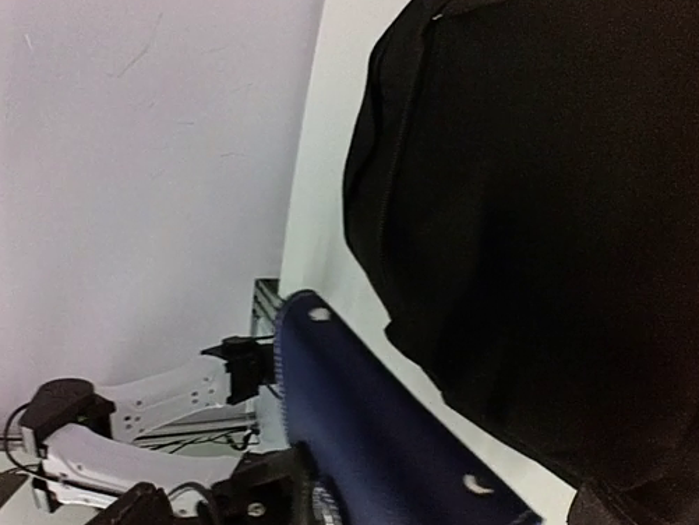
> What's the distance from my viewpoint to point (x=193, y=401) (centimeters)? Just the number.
57.5
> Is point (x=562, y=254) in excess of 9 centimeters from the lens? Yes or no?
Yes
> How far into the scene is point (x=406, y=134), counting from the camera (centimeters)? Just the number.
23.3
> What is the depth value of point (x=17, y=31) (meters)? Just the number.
0.535
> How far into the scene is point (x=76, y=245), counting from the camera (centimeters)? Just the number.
68.7
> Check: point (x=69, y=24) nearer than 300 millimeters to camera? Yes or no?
No
